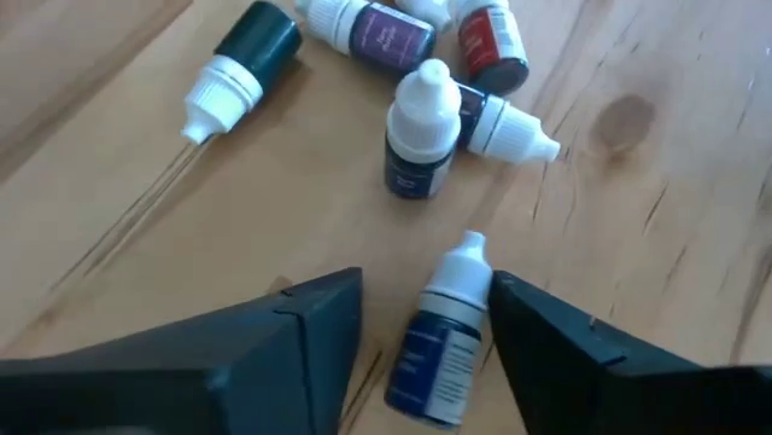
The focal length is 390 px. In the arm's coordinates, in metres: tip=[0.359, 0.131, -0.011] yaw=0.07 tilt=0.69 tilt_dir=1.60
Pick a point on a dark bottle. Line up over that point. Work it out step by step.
Dark bottle: at (489, 34)
Going straight down, the gripper lands at: (429, 286)
Offset right in the image ≈ 0.016 m
Offset up in the image ≈ 0.068 m
Image right, in the arm's axes = (cos(yaw), sin(yaw)) = (cos(0.07), sin(0.07)) = (0.998, 0.070)
Image up, in the arm's axes = (-sin(yaw), cos(yaw)) = (-0.070, 0.998)
Move = offset right * image right + offset up * image up = 0.016 * (0.998, 0.070) + 0.068 * (-0.070, 0.998) = (0.011, 0.069) m
Target = tip + move = (0.359, 0.131) + (0.011, 0.069) = (0.370, 0.200) m
Length of the move = sqrt(0.011^2 + 0.069^2) = 0.070 m
Lined up before the move (within 0.02 m)? 0.070 >= 0.02, so no
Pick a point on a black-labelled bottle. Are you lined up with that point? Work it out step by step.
Black-labelled bottle: at (256, 50)
Going straight down, the gripper lands at: (429, 286)
Offset right in the image ≈ -0.051 m
Offset up in the image ≈ 0.064 m
Image right, in the arm's axes = (cos(yaw), sin(yaw)) = (cos(0.07), sin(0.07)) = (0.998, 0.070)
Image up, in the arm's axes = (-sin(yaw), cos(yaw)) = (-0.070, 0.998)
Move = offset right * image right + offset up * image up = -0.051 * (0.998, 0.070) + 0.064 * (-0.070, 0.998) = (-0.055, 0.060) m
Target = tip + move = (0.359, 0.131) + (-0.055, 0.060) = (0.304, 0.191) m
Length of the move = sqrt((-0.055)^2 + 0.060^2) = 0.081 m
Lined up (within 0.02 m)? 0.081 >= 0.02, so no
